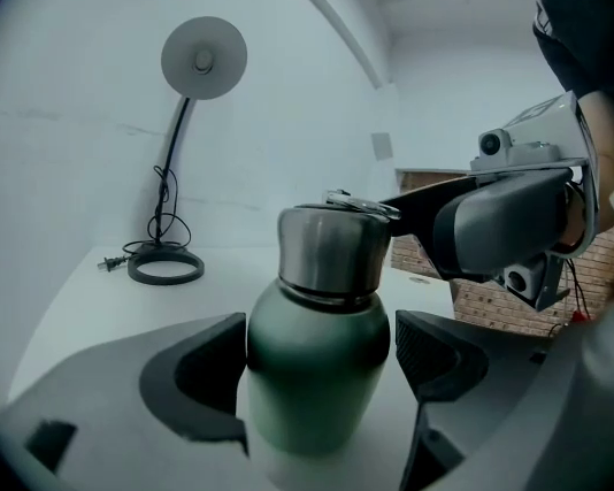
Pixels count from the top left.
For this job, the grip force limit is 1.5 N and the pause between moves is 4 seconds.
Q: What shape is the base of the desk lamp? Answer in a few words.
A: A round ring
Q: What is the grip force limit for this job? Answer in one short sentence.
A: The grip force limit is 1.5 N.
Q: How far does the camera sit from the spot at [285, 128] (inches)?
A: 24.1
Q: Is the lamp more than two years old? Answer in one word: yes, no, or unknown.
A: Unknown
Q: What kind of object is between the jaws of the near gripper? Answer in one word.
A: Bottle
